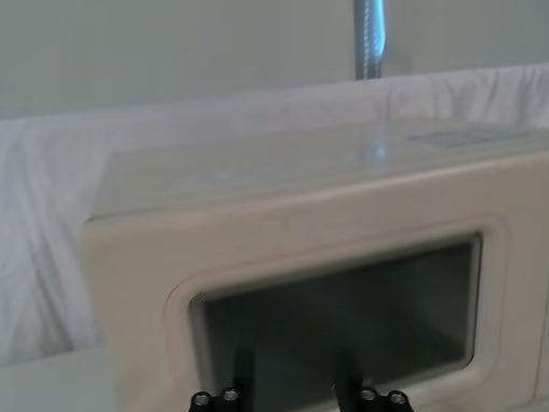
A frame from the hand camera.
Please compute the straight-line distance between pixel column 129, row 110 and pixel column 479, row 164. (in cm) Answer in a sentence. I get 45.3cm.
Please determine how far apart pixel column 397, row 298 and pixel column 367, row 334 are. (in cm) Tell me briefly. 3.5cm
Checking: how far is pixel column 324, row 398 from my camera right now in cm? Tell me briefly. 32.5cm.
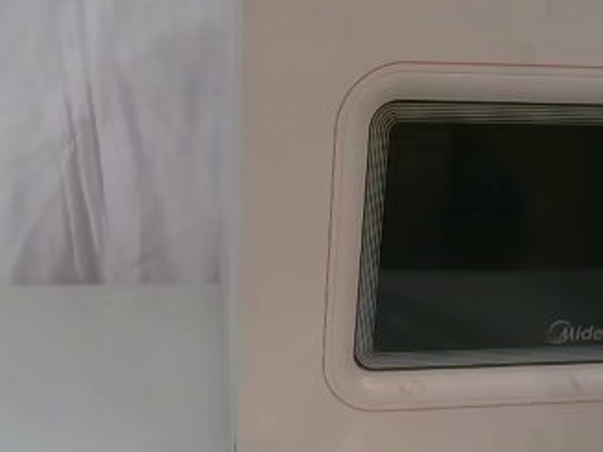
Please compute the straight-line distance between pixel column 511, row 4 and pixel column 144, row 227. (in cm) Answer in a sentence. I get 46.4cm.
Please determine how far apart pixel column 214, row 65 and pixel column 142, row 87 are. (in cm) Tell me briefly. 6.6cm
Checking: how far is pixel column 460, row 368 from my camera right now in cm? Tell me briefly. 35.0cm.
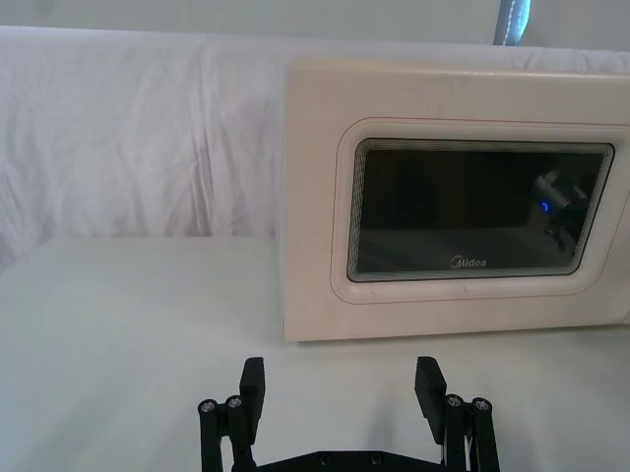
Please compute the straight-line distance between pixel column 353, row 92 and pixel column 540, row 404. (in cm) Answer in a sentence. I get 28.5cm.
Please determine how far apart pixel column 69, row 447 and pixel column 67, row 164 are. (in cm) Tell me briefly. 50.7cm
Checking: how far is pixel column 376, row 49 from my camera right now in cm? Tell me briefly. 61.1cm.
